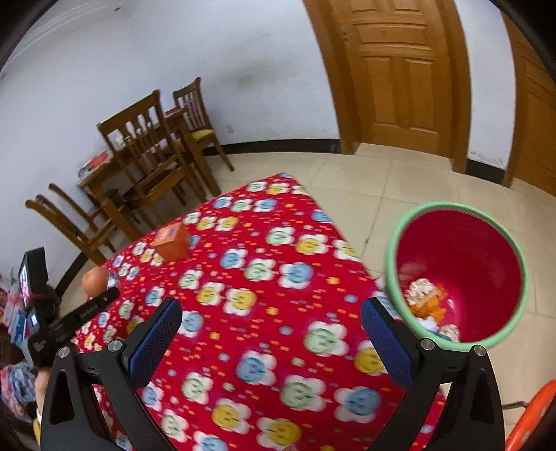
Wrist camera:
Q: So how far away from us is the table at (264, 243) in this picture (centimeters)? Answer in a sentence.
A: The table at (264, 243) is at a depth of 30.1 cm.
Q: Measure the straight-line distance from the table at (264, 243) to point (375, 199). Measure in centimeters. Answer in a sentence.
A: Measured in 3D, the distance from the table at (264, 243) to point (375, 199) is 101.2 cm.
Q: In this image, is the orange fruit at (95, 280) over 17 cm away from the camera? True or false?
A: True
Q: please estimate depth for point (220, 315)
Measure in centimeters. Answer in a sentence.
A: Relative to the camera, point (220, 315) sits at a depth of 23.8 cm.
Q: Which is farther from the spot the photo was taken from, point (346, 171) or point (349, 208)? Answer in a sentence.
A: Between point (346, 171) and point (349, 208), the one lying at greater depth is point (346, 171).
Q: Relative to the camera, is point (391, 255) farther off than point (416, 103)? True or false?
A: False
